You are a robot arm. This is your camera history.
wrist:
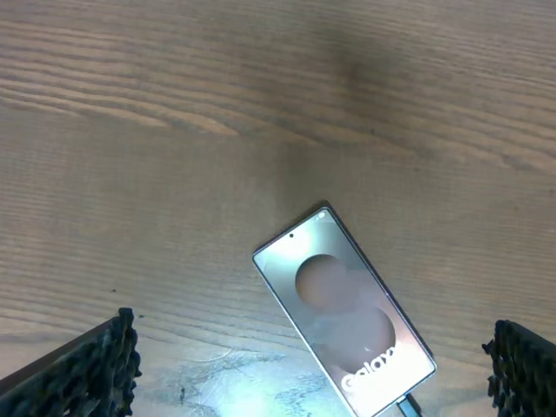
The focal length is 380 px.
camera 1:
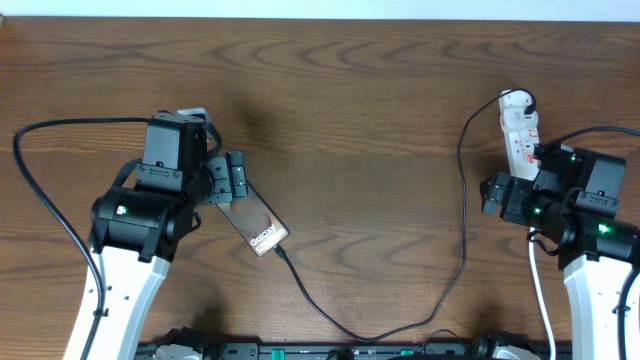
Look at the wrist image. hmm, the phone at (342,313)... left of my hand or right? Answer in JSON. {"answer": "right"}
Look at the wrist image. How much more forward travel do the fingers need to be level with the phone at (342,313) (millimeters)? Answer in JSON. {"answer_mm": 168}
